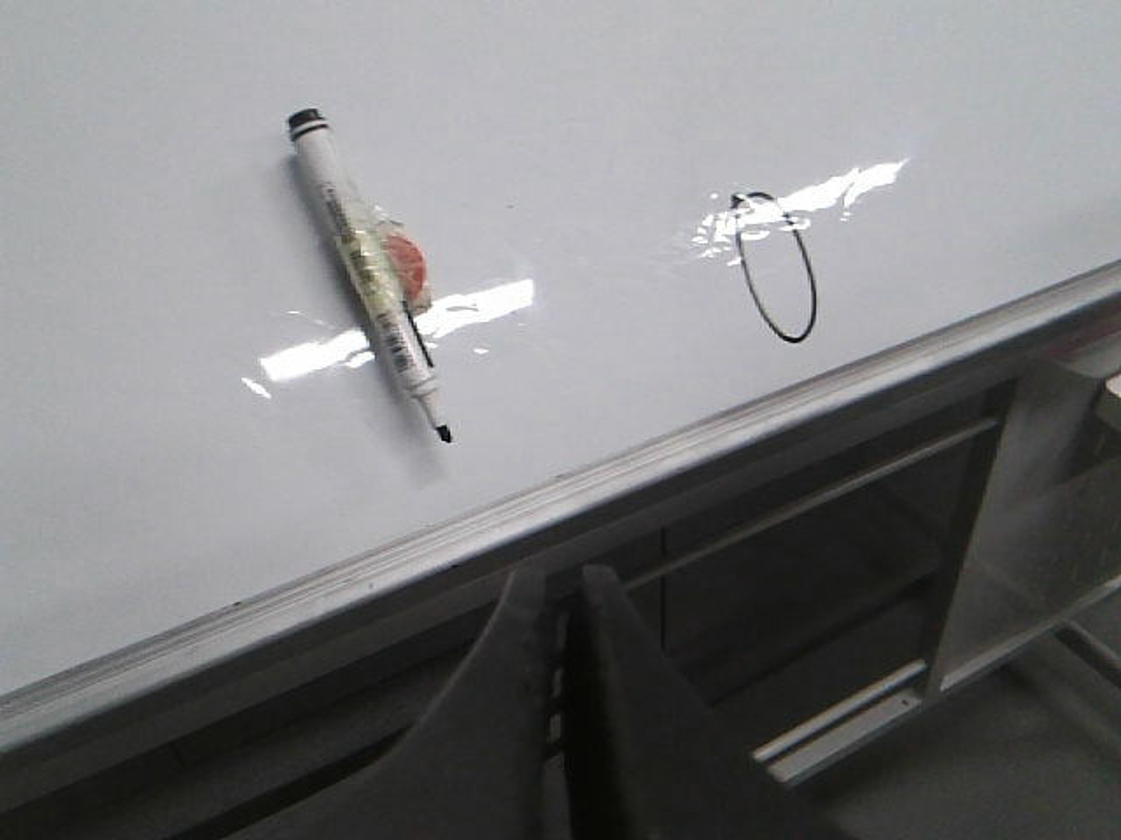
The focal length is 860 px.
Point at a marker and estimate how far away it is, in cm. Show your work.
Pixel: (375, 279)
Edge pixels: (303, 111), (448, 441)
Size in pixels = √((448 - 303)² + (441 - 111)²) = 360 px
Actual size ≈ 13.5 cm
Depth = focal length · actual size / size in pixels = 860 · 13.5 / 360 = 32.2 cm
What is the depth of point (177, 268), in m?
0.33
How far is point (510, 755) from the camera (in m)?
0.07
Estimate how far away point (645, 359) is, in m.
0.39
